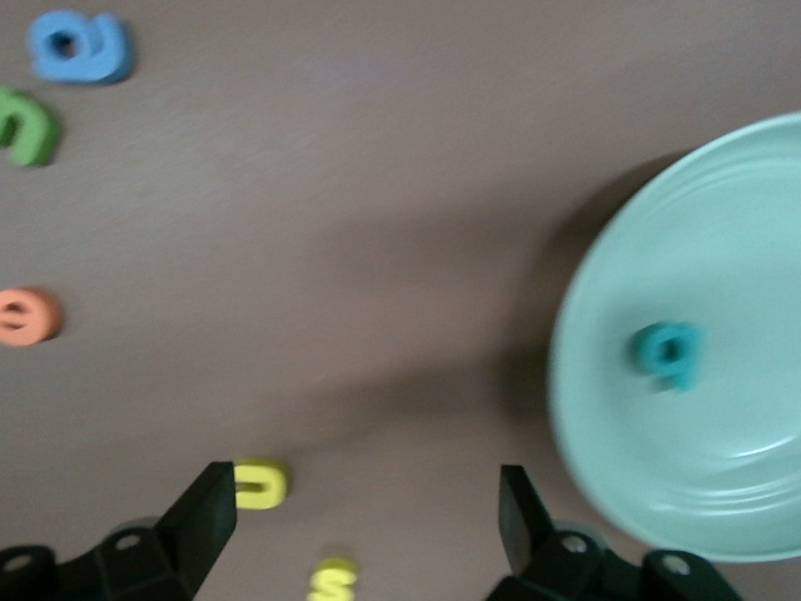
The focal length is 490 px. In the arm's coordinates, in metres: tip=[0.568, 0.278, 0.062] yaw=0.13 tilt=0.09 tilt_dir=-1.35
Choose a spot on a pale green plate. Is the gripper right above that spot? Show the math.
Pale green plate: at (726, 438)
Where the gripper would land: (378, 399)
Error right in the image ≈ 0.168 m
Error up in the image ≈ -0.022 m
Image right, in the arm's axes = (cos(yaw), sin(yaw)) = (cos(0.13), sin(0.13)) = (0.992, 0.130)
Image up, in the arm's axes = (-sin(yaw), cos(yaw)) = (-0.130, 0.992)
Move = error right * image right + error up * image up = 0.168 * (0.992, 0.130) + (-0.022) * (-0.130, 0.992) = (0.170, 0.000) m
Goal = tip + move = (0.568, 0.278) + (0.170, 0.000) = (0.738, 0.278) m
Length of the move = sqrt(0.170^2 + 0.000^2) = 0.170 m
Lined up (within 0.02 m)? 0.170 >= 0.02, so no
